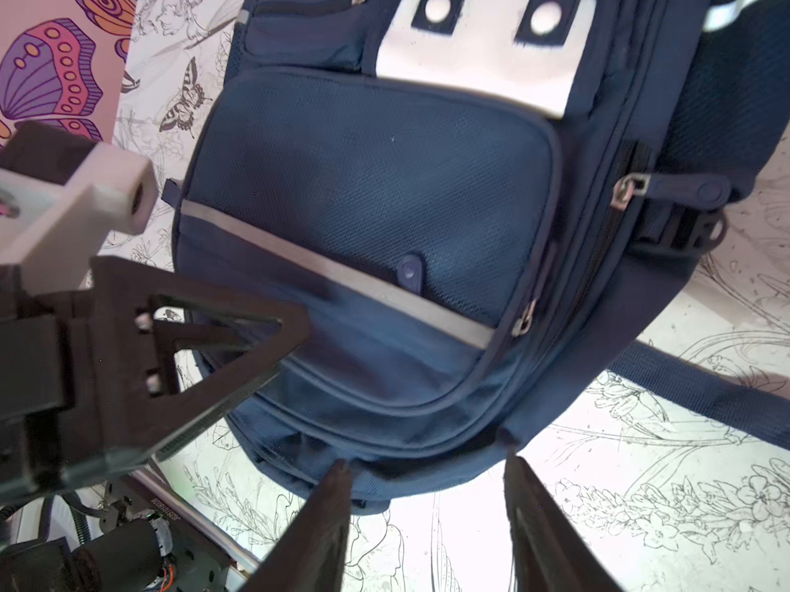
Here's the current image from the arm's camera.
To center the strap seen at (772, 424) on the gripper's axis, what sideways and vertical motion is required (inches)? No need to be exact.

7 inches right; 2 inches down

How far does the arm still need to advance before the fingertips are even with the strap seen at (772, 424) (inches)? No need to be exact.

3 inches

